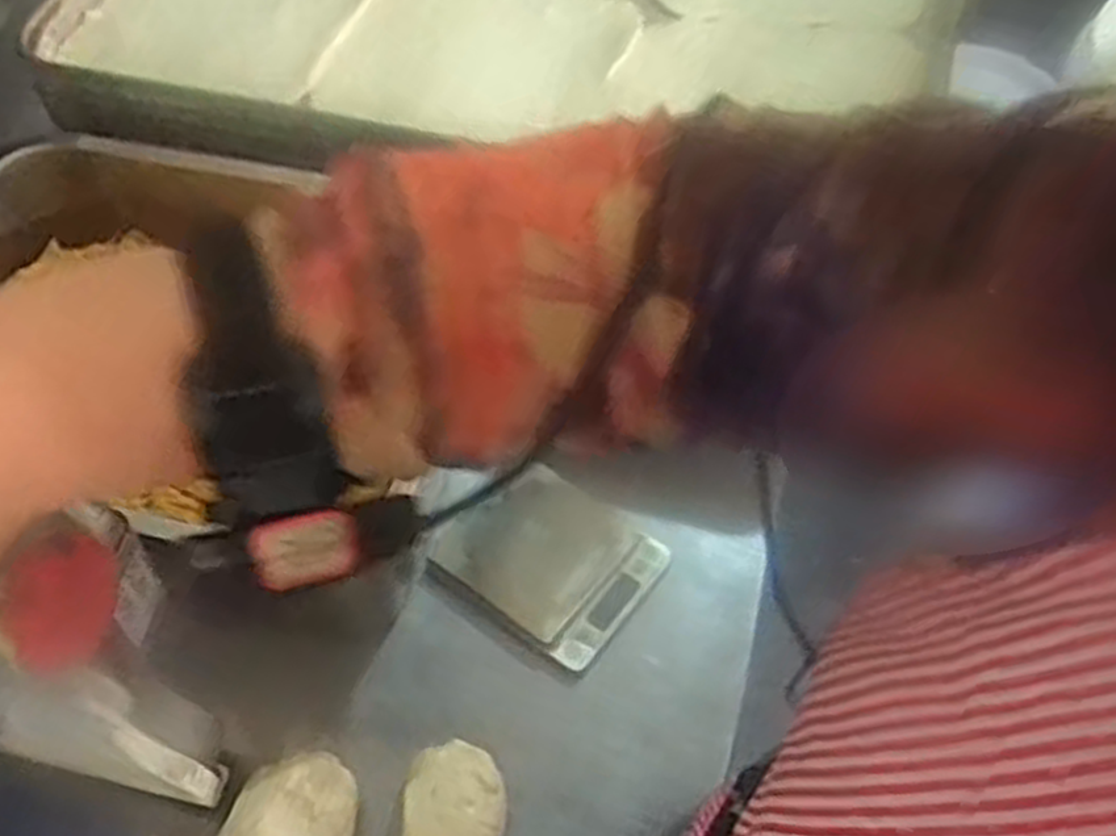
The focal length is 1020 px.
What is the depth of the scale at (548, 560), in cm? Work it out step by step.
Edge pixels: (439, 528), (607, 648)
Actual size ≈ 13.3 cm
Size in the image = √((607 - 439)² + (648 - 528)²) = 206 px
Depth = focal length × actual size / size in the image = 1020 × 13.3 / 206 = 65.9 cm
